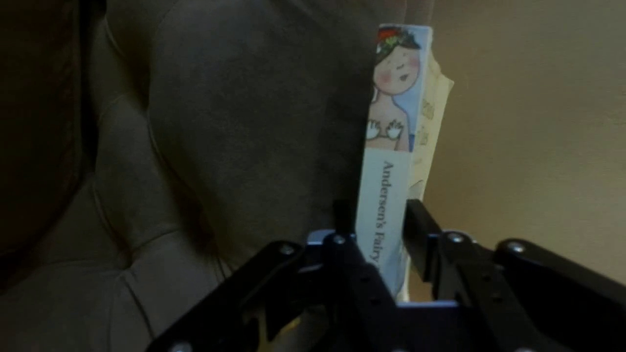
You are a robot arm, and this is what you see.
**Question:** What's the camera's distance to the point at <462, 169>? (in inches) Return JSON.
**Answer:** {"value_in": 46.7}

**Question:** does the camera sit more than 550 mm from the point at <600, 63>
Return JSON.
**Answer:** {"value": true}

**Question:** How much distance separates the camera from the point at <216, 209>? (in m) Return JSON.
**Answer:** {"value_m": 0.205}

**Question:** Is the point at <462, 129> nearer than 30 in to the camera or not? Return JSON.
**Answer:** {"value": false}

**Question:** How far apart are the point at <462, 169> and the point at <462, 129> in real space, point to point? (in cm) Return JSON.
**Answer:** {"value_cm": 13.3}

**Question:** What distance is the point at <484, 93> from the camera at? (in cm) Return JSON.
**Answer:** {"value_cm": 110.6}

